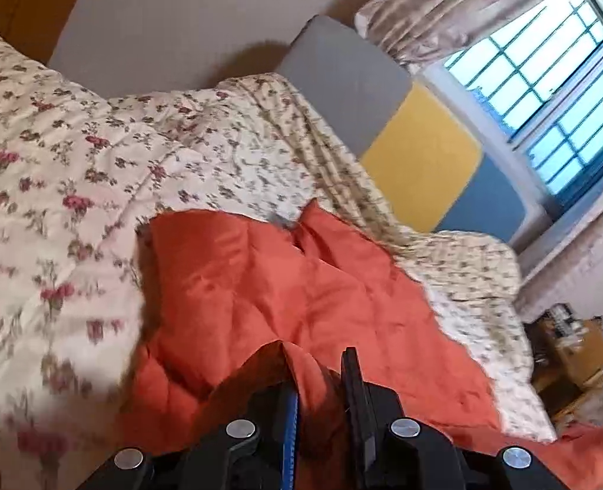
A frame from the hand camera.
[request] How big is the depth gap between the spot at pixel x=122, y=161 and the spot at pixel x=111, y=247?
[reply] 9.0 centimeters
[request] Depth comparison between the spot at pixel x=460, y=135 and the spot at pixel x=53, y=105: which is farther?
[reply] The spot at pixel x=460, y=135
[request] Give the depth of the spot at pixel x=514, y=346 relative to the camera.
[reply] 110.2 centimeters
